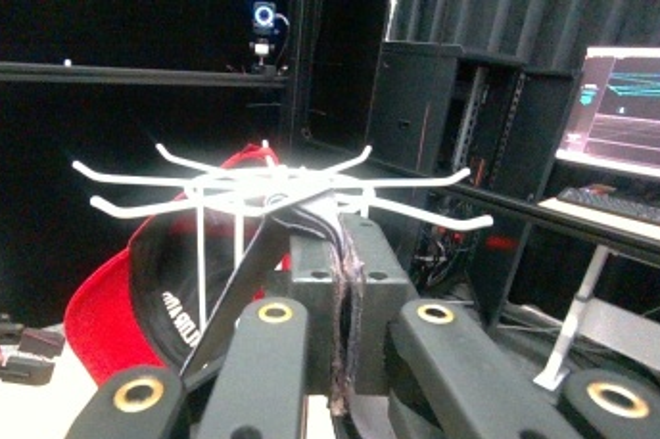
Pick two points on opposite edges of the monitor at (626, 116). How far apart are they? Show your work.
True size: about 37.0 cm
Edges: (626, 48), (626, 173)
Size in pixels = 173 - 48 = 125 px
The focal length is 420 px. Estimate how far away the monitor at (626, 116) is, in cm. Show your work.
Depth = focal length * true size / size in pixels = 420 * 37.0 / 125 = 124.3 cm
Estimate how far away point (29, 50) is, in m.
1.104
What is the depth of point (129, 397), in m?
0.057
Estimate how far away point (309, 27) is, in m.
1.497
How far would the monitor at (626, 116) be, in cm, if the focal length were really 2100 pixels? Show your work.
Depth = focal length * true size / size in pixels = 2100 * 37.0 / 125 = 621.6 cm
